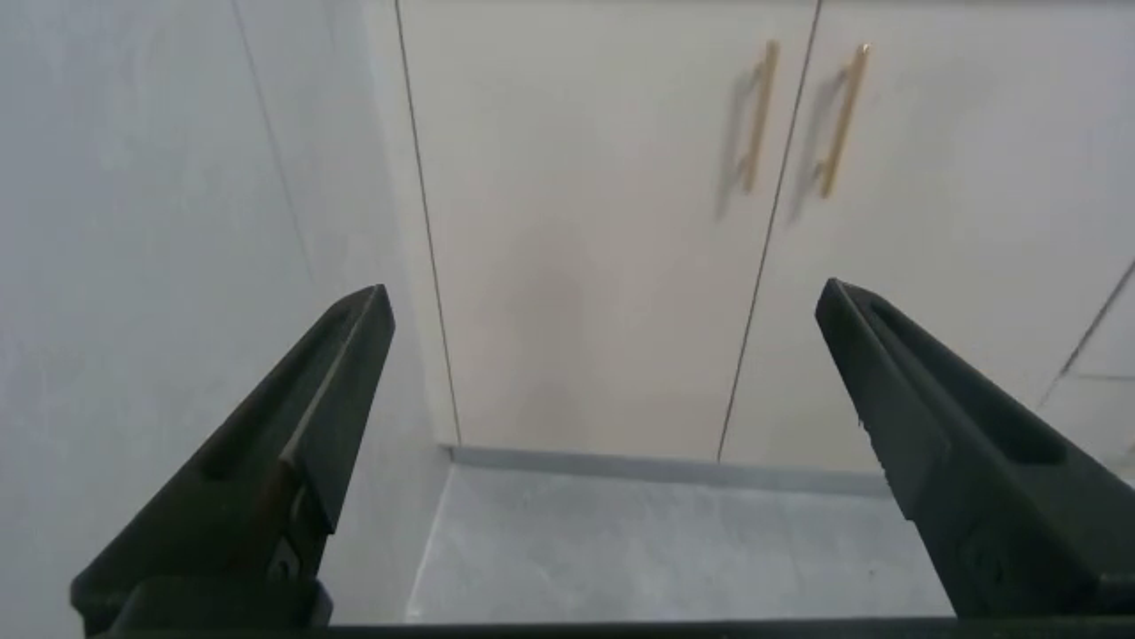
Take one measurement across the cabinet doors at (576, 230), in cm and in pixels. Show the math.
Actual size ≈ 38.2 cm
Endpoints: (430, 230), (765, 230)
Size in pixels = 765 - 430 = 335 px
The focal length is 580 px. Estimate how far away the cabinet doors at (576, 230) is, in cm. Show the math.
Depth = focal length · actual size / size in pixels = 580 · 38.2 / 335 = 66.1 cm
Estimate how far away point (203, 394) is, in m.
0.373
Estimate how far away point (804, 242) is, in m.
0.648
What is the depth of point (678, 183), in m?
0.619
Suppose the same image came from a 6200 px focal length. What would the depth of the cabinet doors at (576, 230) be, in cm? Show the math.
Depth = focal length · actual size / size in pixels = 6200 · 38.2 / 335 = 707.0 cm
